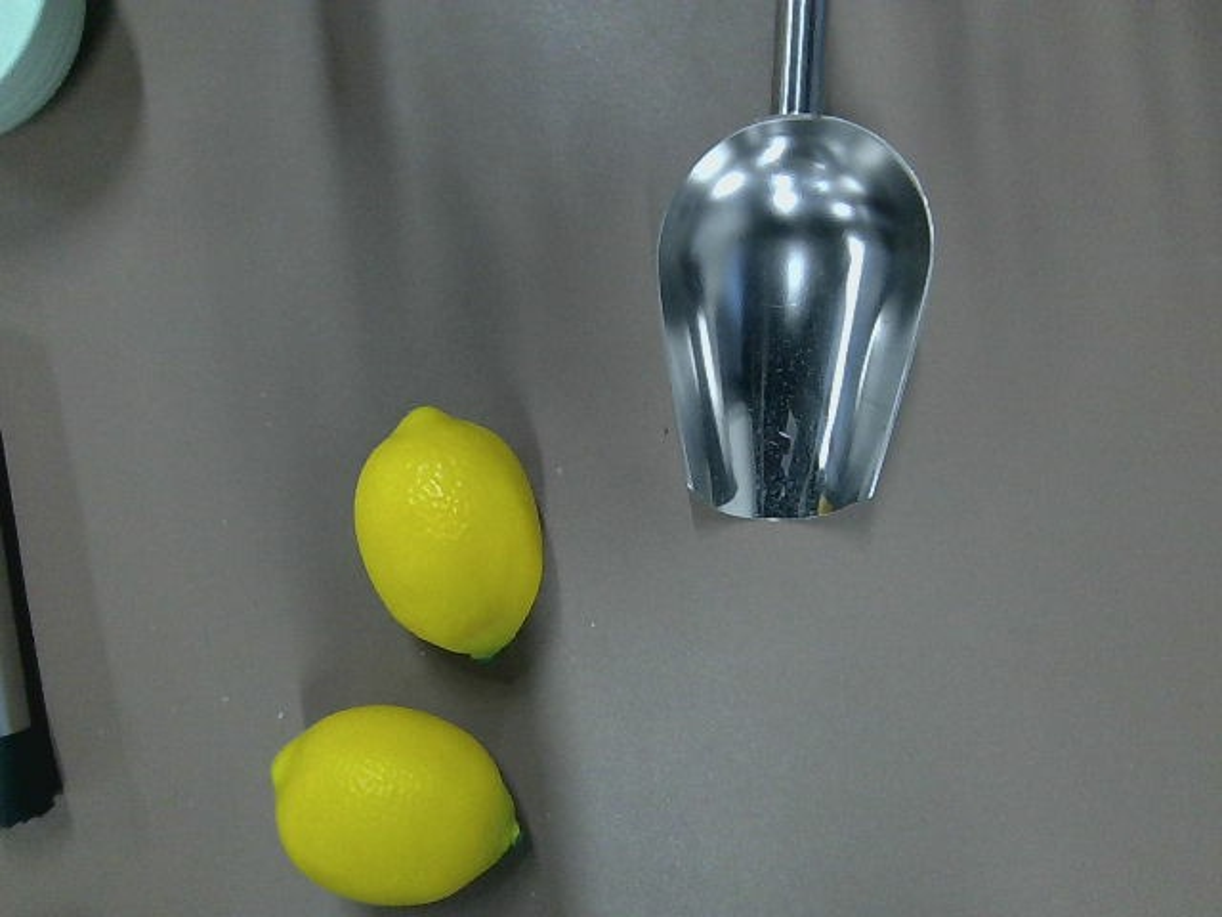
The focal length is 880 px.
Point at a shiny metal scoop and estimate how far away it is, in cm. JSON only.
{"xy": [795, 247], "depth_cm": 31.6}
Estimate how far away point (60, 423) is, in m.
0.367
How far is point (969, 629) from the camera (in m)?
0.348
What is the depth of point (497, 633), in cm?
31.1
